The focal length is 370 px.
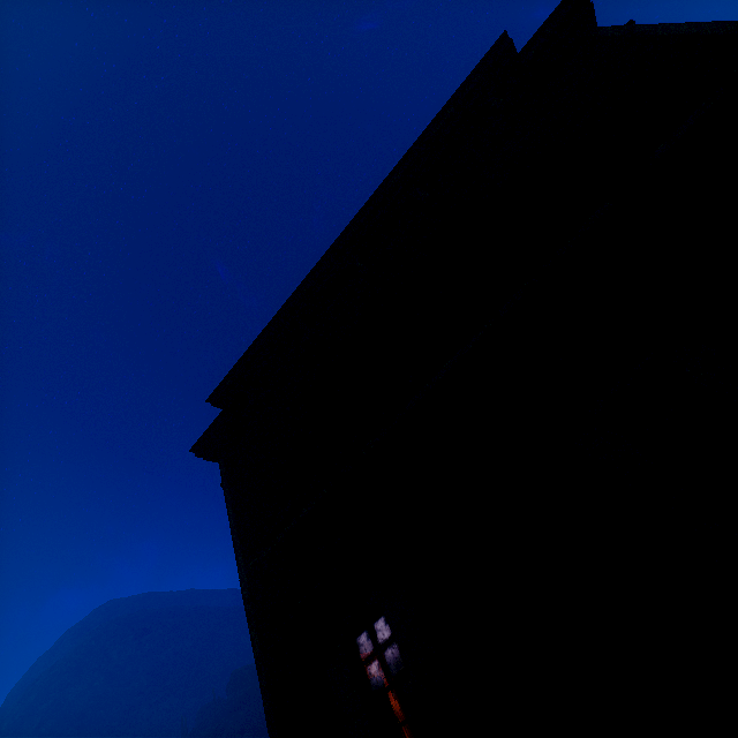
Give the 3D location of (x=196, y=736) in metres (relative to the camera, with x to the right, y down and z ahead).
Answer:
(-25.68, 54.71, 54.97)

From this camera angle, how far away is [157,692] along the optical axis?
74.7 metres

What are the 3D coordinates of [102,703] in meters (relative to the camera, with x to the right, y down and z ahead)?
(-54.30, 68.14, 75.06)

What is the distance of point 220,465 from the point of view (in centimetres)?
777

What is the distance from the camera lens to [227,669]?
78.9 meters

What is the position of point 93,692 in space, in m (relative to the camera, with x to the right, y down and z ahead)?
(-58.51, 68.81, 78.50)

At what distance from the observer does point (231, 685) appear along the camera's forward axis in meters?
57.9

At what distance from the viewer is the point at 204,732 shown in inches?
2040

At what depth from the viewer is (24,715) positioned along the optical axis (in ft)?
256

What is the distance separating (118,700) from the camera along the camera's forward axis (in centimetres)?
7556

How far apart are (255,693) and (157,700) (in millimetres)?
35779

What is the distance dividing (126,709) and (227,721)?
40.1 m

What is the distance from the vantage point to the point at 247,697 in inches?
2119

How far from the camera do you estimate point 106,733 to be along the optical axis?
68.6 m
